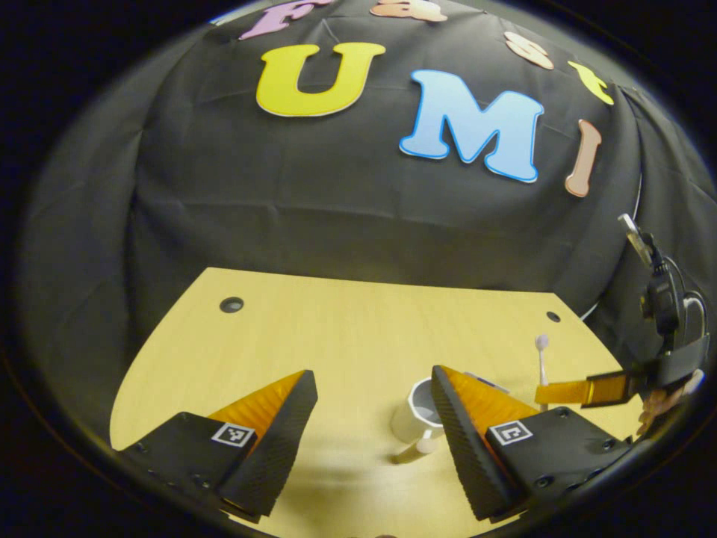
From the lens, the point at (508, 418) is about 6.6 cm away.
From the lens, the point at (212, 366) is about 31.0 cm away.
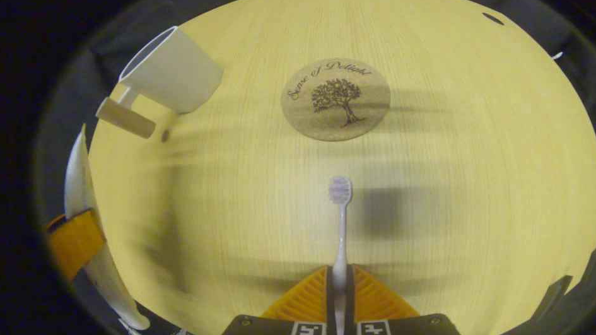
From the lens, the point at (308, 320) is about 6.9 cm away.
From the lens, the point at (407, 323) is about 5.0 cm away.
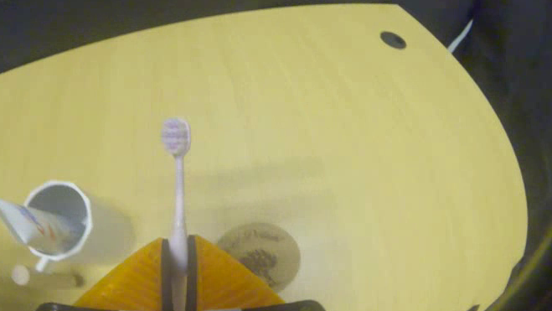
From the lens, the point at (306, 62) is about 43.7 cm away.
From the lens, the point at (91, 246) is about 17.6 cm away.
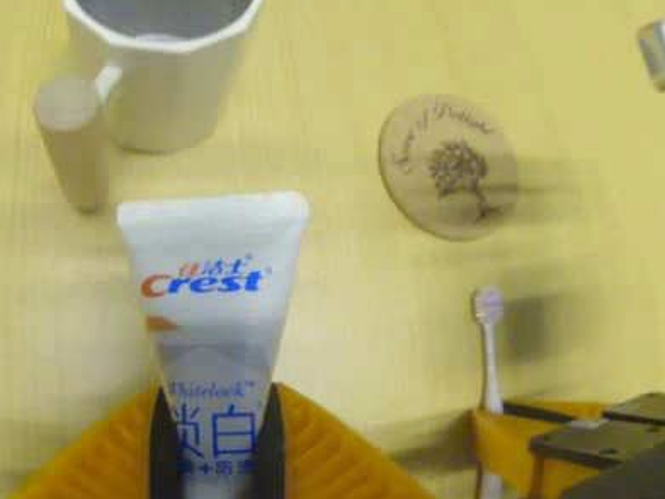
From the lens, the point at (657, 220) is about 39.9 cm away.
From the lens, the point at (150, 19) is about 26.1 cm away.
